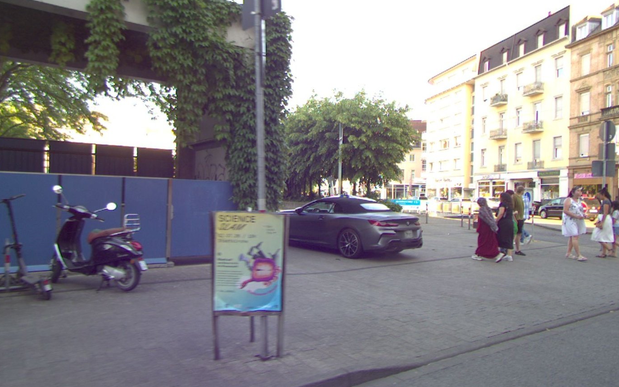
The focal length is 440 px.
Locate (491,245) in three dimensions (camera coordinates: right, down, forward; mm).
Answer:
(4302, 1193, 10824)

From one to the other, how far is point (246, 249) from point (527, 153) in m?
53.1

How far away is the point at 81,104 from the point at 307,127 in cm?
1267

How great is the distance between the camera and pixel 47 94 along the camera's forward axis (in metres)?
28.7

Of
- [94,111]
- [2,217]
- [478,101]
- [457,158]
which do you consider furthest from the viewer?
[457,158]

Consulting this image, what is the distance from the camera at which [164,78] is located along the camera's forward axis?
797cm

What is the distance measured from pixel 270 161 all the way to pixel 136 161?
4398 mm

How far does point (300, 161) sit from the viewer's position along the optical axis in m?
28.3

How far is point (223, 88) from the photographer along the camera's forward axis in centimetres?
835

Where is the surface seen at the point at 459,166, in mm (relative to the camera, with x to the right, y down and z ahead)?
(21051, -3739, 63850)

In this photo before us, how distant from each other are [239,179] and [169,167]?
4.00 m

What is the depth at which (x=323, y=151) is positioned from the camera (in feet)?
87.4

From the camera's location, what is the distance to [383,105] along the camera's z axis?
25063 mm

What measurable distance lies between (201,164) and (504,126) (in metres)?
50.9

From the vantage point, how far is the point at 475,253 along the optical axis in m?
11.0

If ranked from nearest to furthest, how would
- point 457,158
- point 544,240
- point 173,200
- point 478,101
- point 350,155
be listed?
point 173,200, point 544,240, point 350,155, point 478,101, point 457,158

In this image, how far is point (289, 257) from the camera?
9.99 meters

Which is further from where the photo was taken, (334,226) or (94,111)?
(94,111)

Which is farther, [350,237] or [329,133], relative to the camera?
[329,133]

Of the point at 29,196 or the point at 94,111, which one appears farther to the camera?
the point at 94,111

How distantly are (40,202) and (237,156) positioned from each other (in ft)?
11.5

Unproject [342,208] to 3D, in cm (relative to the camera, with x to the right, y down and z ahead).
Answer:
(79, 36, 1086)

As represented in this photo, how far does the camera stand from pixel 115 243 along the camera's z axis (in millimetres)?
5827
